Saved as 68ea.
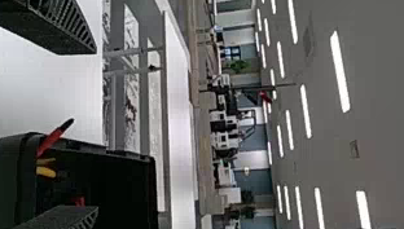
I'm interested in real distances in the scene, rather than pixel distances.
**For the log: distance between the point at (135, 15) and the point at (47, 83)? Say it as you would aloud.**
three hundred three centimetres

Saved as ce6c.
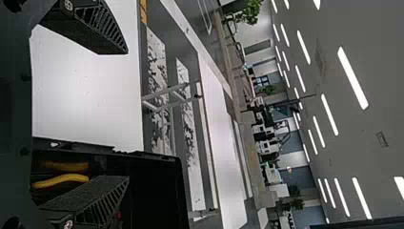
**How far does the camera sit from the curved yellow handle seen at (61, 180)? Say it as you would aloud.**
thirty-five centimetres

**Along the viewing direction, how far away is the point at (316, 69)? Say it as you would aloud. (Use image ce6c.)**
six hundred twenty-two centimetres

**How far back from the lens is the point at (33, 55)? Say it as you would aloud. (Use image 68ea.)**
forty-seven centimetres

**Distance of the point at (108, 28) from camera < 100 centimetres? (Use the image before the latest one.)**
no

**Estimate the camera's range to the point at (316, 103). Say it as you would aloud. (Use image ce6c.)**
six hundred ninety-eight centimetres

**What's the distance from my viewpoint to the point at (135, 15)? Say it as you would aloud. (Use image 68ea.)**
three hundred twenty-eight centimetres

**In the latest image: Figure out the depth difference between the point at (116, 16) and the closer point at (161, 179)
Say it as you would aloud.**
eighteen centimetres

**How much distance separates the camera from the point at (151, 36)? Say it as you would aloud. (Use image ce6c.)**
two hundred forty-nine centimetres

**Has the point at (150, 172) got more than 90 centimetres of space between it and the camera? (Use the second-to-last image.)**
no

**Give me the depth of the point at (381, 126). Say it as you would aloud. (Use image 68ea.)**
three hundred thirty centimetres

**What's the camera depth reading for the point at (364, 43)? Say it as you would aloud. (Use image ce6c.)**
three hundred twenty centimetres

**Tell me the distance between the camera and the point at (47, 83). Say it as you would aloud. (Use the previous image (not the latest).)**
fifty centimetres

